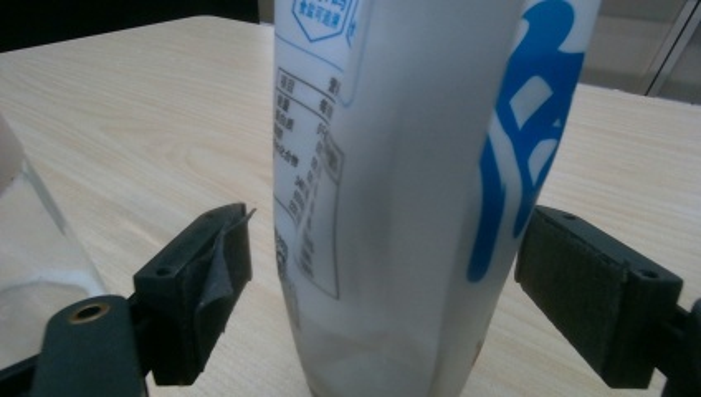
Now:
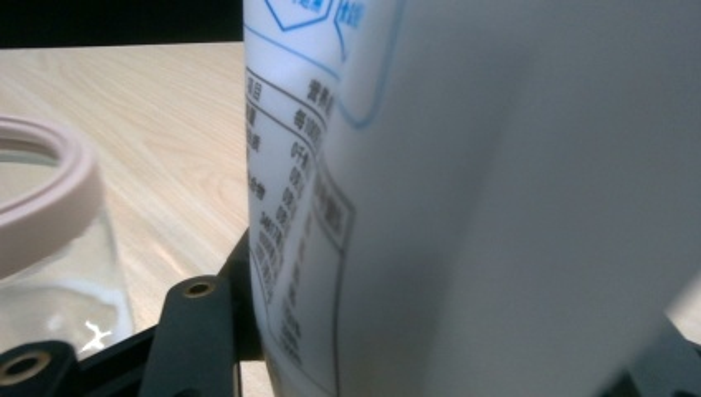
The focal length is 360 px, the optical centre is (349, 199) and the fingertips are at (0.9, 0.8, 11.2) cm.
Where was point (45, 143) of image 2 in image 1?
out of view
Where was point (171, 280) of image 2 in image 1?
[147, 253]
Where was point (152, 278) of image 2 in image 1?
[127, 255]
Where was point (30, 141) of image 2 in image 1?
out of view
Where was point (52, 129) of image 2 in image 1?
out of view
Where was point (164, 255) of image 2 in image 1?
[137, 231]
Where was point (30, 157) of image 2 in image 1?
out of view
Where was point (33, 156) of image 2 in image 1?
out of view
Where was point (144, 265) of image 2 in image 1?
[116, 244]
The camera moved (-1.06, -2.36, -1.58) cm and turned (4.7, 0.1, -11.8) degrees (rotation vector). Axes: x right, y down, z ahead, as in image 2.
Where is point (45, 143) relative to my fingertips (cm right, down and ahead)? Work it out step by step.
Match in image 1: out of view, so can't triangulate
Depth by eye ~ 12.1 cm
Right of the camera = (x - centre x) * depth / focal length = (45 - 349) * 12.1 / 360 = -10.2 cm
Down from the camera = (y - centre y) * depth / focal length = (143 - 199) * 12.1 / 360 = -1.9 cm
From the fingertips = (right, down, depth) - fingertips = (-10.2, -1.9, 12.1) - (0.9, 0.8, 11.2) = (-11.1, -2.7, 0.9) cm
If I closed now, would that point be between the fingertips? no
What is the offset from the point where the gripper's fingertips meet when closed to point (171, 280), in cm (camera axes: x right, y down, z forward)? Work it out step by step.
Match in image 1: (147, 253)
Lens distortion: small
Without the rotation = (147, 253) rotated by (-4.7, -0.1, 11.8) degrees = (134, 240)
Disparity in y = 240 - 280 = -40 px
Pixels from centre = 240 - 199 = 41 px
Depth = (focal length * move down - pixels from centre * move ahead) / disparity = (360 * (-2.36) - 41 * (-1.58)) / (-40) = (-849.6 - (-64.78)) / (-40) = -784.82 / (-40) = 19.6 cm
Right of the camera = (x - centre x) * depth / focal length = (171 - 349) * 19.6 / 360 = -9.7 cm
Down from the camera = (y - centre y) * depth / focal length = (280 - 199) * 19.6 / 360 = 4.4 cm
From the fingertips = (right, down, depth) - fingertips = (-9.7, 4.4, 19.6) - (0.9, 0.8, 11.2) = (-10.6, 3.6, 8.4) cm
If I closed now, would that point be between the fingertips? no
